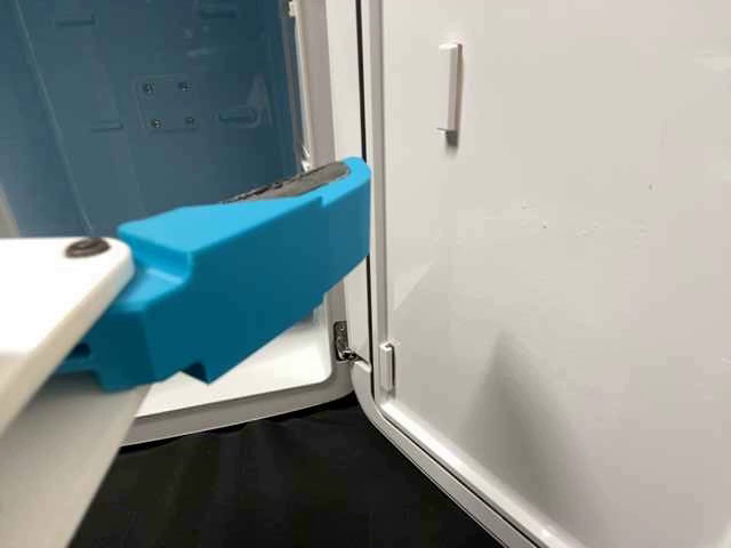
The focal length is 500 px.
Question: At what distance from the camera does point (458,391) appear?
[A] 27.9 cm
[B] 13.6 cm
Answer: [A]

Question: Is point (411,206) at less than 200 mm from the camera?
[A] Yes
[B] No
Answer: [B]

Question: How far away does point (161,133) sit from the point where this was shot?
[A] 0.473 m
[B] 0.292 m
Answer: [A]

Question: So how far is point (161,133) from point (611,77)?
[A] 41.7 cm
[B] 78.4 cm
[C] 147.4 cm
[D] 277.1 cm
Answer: [A]

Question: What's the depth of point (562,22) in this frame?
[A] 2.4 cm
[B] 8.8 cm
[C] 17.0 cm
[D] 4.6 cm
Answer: [C]

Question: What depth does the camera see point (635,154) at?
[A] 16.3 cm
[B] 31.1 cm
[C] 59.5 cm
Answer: [A]

